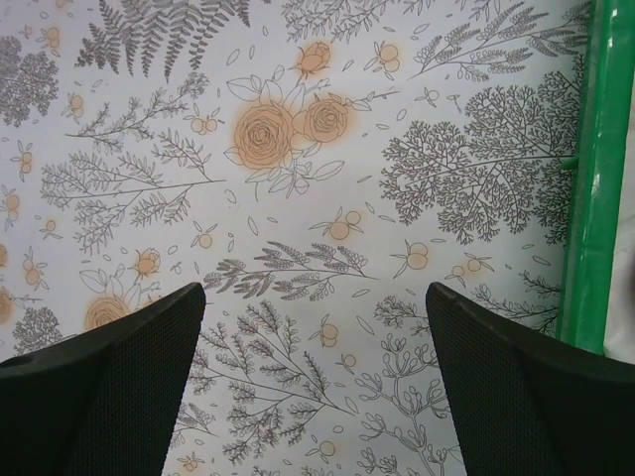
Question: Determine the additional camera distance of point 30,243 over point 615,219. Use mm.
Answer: about 155 millimetres

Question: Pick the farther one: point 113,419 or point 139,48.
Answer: point 139,48

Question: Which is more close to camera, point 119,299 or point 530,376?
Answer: point 530,376

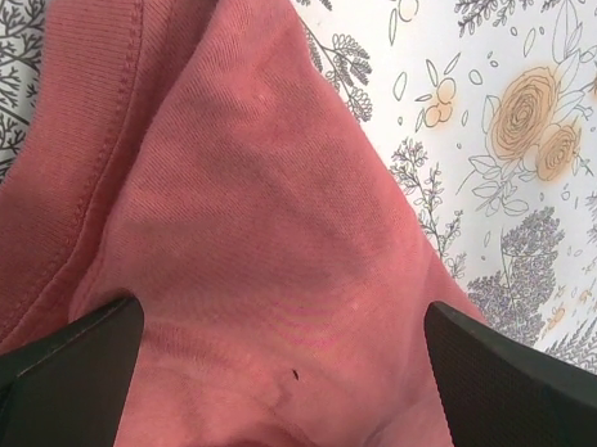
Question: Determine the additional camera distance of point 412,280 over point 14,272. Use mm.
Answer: about 72 millimetres

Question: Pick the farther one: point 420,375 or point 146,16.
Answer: point 420,375

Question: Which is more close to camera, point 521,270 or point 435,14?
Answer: point 435,14

